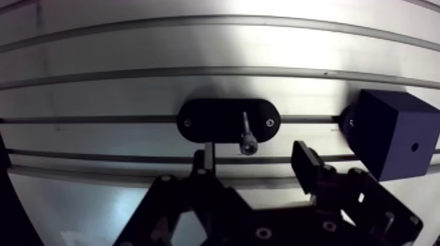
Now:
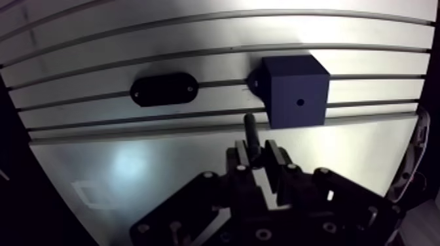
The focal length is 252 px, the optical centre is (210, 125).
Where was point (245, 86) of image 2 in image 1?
[336, 125]
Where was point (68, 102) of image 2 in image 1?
[71, 121]
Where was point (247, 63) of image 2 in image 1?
[343, 94]
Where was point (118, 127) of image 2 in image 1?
[143, 168]
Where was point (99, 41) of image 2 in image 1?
[140, 32]
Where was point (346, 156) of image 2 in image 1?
hidden
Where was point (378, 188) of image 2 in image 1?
[427, 245]
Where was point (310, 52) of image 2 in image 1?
[406, 88]
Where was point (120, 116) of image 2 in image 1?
[148, 152]
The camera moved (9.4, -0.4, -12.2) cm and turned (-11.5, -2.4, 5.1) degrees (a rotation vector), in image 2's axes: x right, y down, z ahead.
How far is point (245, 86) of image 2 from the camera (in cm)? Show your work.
Match in image 1: (336, 125)
Lens distortion: too large to triangulate
Depth by eye ≈ 36.3 cm
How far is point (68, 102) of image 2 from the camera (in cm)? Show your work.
Match in image 1: (71, 121)
Lens distortion: too large to triangulate
Depth by eye ≈ 39.5 cm
